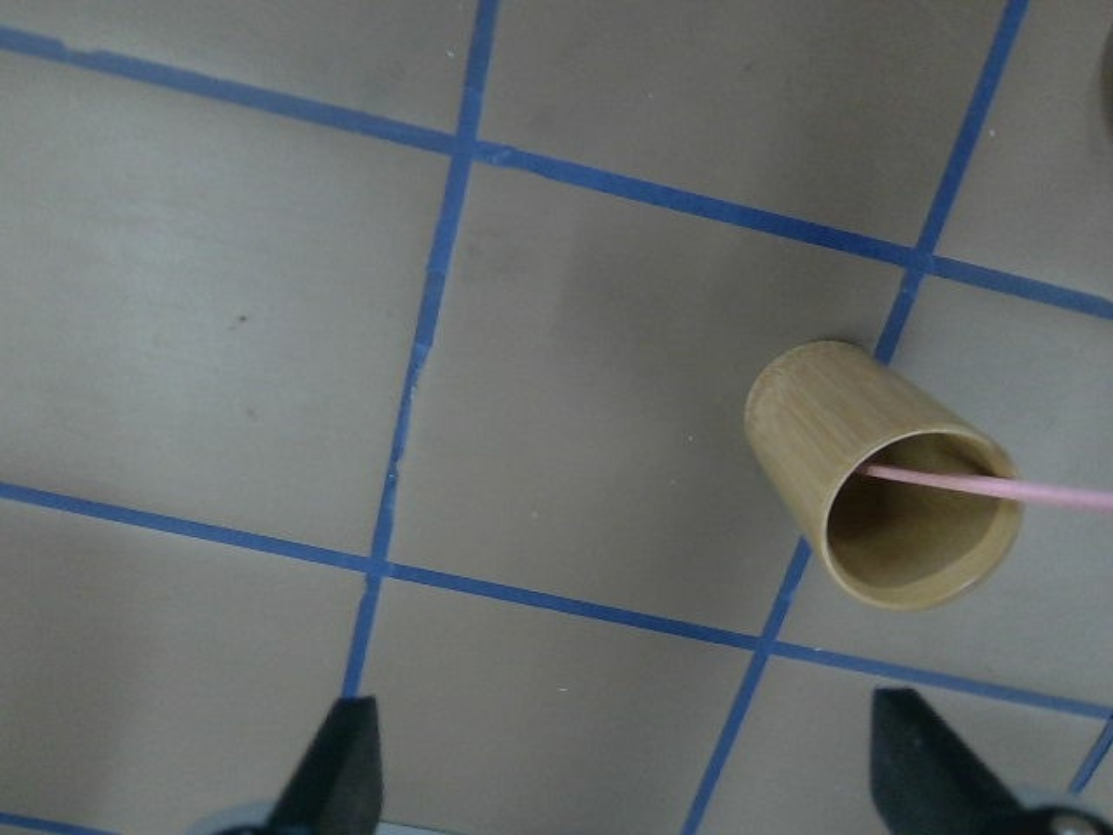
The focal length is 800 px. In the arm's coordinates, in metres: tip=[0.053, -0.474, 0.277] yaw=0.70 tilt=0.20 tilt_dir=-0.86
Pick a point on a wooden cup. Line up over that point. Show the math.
Wooden cup: pixel (906, 547)
Spot straight below the gripper: (581, 377)
Offset right in the image ≈ 0.143 m
Offset up in the image ≈ -0.059 m
Image right, in the arm's axes = (cos(yaw), sin(yaw)) = (cos(0.70), sin(0.70)) = (0.765, 0.644)
Image up, in the arm's axes = (-sin(yaw), cos(yaw)) = (-0.644, 0.765)
Move = offset right × image right + offset up × image up = 0.143 × (0.765, 0.644) + (-0.059) × (-0.644, 0.765) = (0.147, 0.047) m
Target = tip + move = (0.053, -0.474) + (0.147, 0.047) = (0.200, -0.427) m
Distance to move = √(0.147² + 0.047²) = 0.154 m
Lined up before moving (within 0.02 m)? 0.154 ≥ 0.02, so no
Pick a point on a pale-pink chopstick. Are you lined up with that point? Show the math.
Pale-pink chopstick: pixel (1002, 487)
Spot straight below the gripper: (581, 377)
Offset right in the image ≈ 0.161 m
Offset up in the image ≈ -0.017 m
Image right, in the arm's axes = (cos(yaw), sin(yaw)) = (cos(0.70), sin(0.70)) = (0.765, 0.644)
Image up, in the arm's axes = (-sin(yaw), cos(yaw)) = (-0.644, 0.765)
Move = offset right × image right + offset up × image up = 0.161 × (0.765, 0.644) + (-0.017) × (-0.644, 0.765) = (0.134, 0.091) m
Target = tip + move = (0.053, -0.474) + (0.134, 0.091) = (0.187, -0.383) m
Distance to move = √(0.134² + 0.091²) = 0.162 m
Lined up (within 0.02 m)? 0.162 ≥ 0.02, so no
